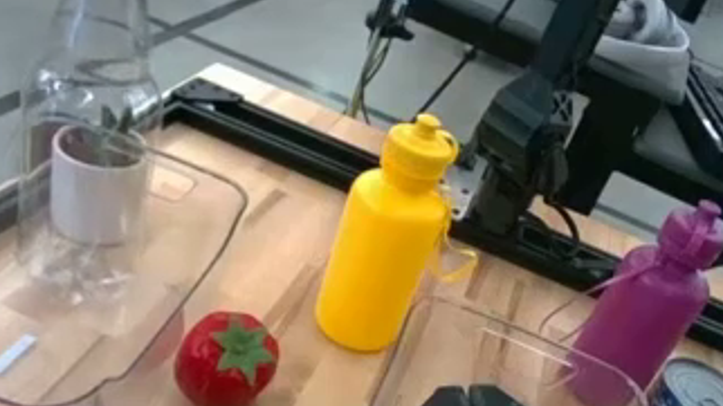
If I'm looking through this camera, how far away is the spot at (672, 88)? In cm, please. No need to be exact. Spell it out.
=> ninety-nine centimetres
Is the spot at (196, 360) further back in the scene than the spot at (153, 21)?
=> no
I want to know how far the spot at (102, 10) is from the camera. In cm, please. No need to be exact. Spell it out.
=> forty-four centimetres
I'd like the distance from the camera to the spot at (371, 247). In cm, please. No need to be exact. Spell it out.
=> fifty-three centimetres
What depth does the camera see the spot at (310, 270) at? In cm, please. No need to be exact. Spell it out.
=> sixty-six centimetres
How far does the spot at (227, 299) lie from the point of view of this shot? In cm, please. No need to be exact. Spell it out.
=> sixty centimetres
